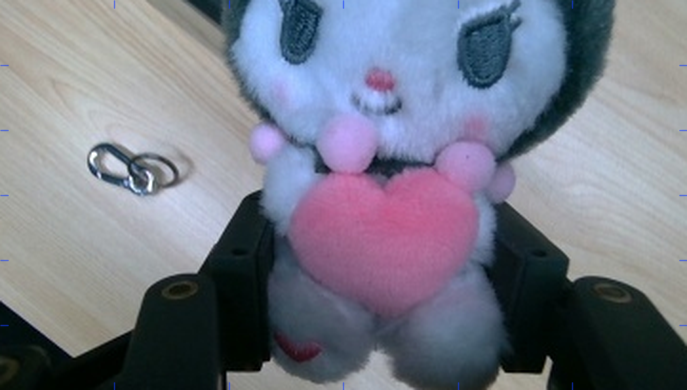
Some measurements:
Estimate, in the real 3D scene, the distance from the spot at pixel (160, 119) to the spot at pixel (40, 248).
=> 11.7 cm
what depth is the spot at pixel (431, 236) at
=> 7.0 cm
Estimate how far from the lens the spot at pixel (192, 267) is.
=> 26.3 cm
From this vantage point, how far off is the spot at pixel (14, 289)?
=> 26.6 cm
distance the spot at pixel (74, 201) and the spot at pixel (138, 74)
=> 9.1 cm
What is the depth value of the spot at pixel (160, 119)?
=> 26.0 cm
